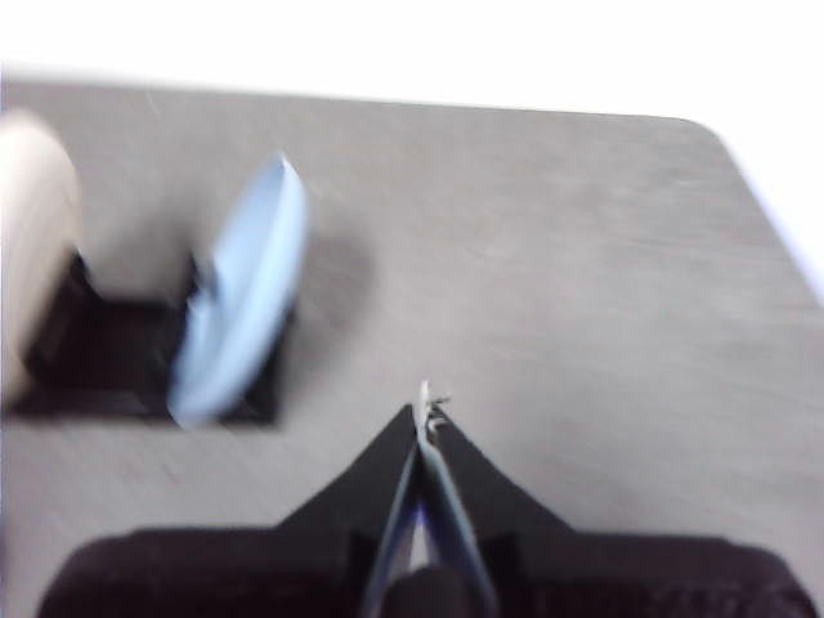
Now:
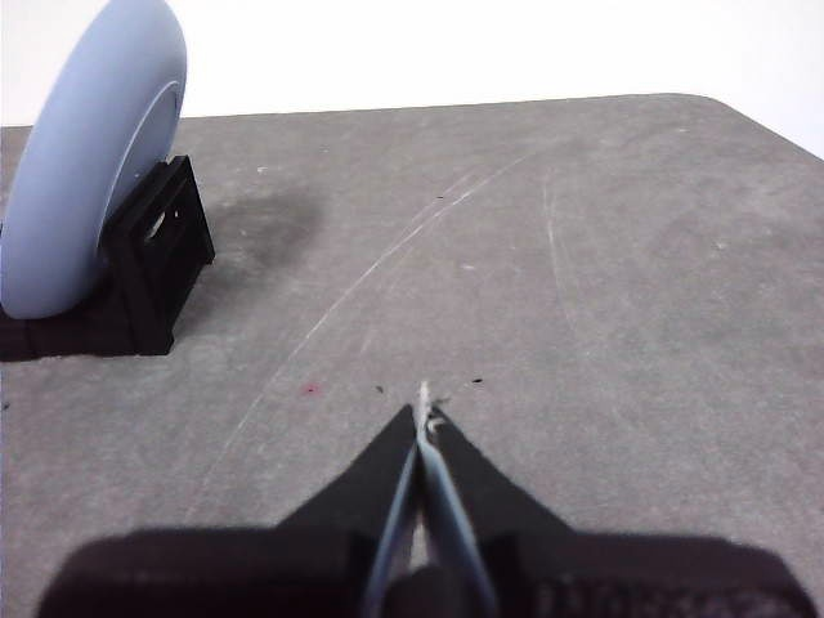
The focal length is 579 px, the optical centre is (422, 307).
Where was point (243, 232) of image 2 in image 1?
[315, 286]
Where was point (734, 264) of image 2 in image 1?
[696, 370]
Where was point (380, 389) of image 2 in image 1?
hidden
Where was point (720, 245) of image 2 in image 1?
[690, 346]
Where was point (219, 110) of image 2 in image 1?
[265, 91]
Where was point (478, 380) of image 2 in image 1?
hidden
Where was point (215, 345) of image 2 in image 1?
[313, 421]
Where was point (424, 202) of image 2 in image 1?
[462, 260]
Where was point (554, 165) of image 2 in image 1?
[572, 220]
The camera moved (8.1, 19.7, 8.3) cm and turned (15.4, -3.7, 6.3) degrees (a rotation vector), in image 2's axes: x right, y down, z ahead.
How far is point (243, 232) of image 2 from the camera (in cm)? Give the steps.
Match in image 1: (315, 286)
Lens distortion: small
Corrected for the turn = (315, 286) rotated by (-15.4, 3.7, -6.3) degrees = (358, 453)
Shift in y = 453 - 232 = 221 px
Pixels from centre = 453 - 307 = 146 px
Depth = (focal length * move down - pixels from centre * move ahead) / shift = (579 * 19.7 - 146 * 8.3) / 221 = (11406.3 - 1211.8) / 221 = 10194.5 / 221 = 46.1 cm
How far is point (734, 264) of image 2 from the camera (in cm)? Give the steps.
Match in image 1: (696, 370)
Lens distortion: small
Corrected for the turn = (696, 370) rotated by (-15.4, 3.7, -6.3) degrees = (778, 504)
Shift in y = 504 - 264 = 240 px
Pixels from centre = 504 - 307 = 197 px
Depth = (focal length * move down - pixels from centre * move ahead) / shift = (579 * 19.7 - 197 * 8.3) / 240 = (11406.3 - 1635.1) / 240 = 9771.2 / 240 = 40.7 cm
